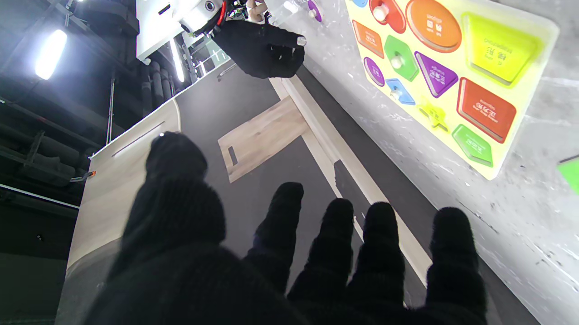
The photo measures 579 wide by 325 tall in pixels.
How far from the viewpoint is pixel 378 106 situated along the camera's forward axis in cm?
38.4

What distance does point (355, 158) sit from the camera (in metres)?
0.645

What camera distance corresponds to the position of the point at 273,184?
2.360 ft

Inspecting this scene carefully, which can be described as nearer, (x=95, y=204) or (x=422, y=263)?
(x=422, y=263)

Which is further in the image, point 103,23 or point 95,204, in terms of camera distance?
point 103,23

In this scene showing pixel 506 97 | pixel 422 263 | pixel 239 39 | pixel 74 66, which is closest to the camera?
pixel 506 97

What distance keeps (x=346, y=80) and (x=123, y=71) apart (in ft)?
12.072

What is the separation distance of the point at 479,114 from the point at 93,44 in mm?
3900

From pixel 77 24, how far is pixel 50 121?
1246 millimetres

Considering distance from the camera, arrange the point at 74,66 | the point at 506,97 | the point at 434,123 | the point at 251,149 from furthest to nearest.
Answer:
the point at 74,66 → the point at 251,149 → the point at 434,123 → the point at 506,97

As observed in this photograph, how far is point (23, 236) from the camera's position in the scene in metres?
1.954

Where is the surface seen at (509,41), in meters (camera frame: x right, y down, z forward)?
(0.132, -0.072, 0.144)

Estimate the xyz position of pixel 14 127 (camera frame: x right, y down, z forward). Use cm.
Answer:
(-247.8, -31.0, 219.7)

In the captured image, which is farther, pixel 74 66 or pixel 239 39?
pixel 74 66

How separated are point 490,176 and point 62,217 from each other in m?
3.136

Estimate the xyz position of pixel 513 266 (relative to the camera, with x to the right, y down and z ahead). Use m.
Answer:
(0.290, 0.136, 0.316)

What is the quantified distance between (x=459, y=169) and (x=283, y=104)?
65.0cm

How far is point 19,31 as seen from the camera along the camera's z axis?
2.304 m

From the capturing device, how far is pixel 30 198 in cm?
209.1

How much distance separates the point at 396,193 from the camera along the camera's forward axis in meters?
0.557

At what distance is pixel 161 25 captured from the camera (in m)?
3.303

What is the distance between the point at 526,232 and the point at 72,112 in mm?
3507

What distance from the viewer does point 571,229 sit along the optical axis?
0.623 feet
